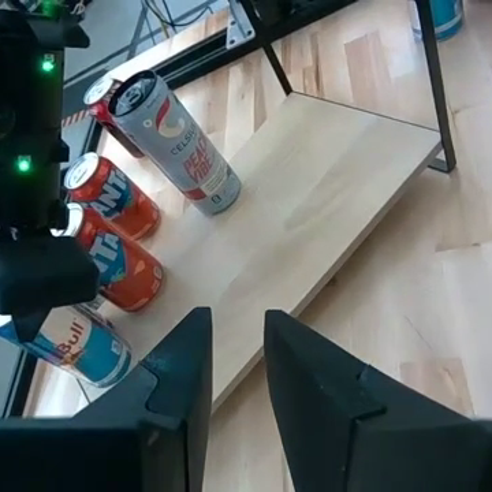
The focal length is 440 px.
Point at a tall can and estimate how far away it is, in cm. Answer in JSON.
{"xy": [153, 116], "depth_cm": 38.3}
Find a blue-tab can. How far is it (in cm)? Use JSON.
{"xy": [447, 29], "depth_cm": 48.4}
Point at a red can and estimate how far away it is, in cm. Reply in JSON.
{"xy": [101, 186], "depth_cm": 52.5}
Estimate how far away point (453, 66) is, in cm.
46.8
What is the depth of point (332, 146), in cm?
44.2
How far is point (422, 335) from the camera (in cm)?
35.1
